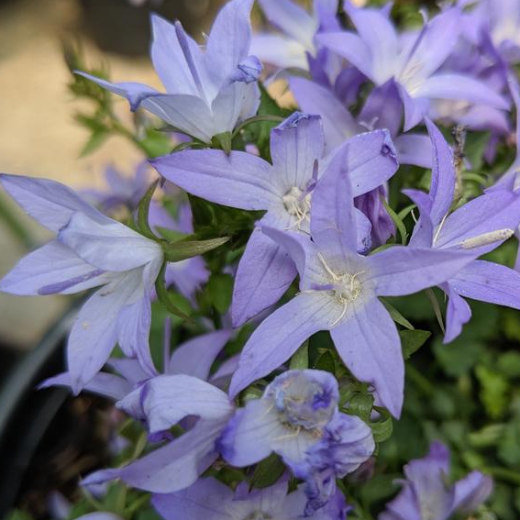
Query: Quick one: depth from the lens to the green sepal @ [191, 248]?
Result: 15.2 centimetres
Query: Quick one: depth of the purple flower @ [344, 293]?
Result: 14.5 centimetres
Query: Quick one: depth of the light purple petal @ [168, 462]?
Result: 14.6 centimetres
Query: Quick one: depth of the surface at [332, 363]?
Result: 14.6 centimetres
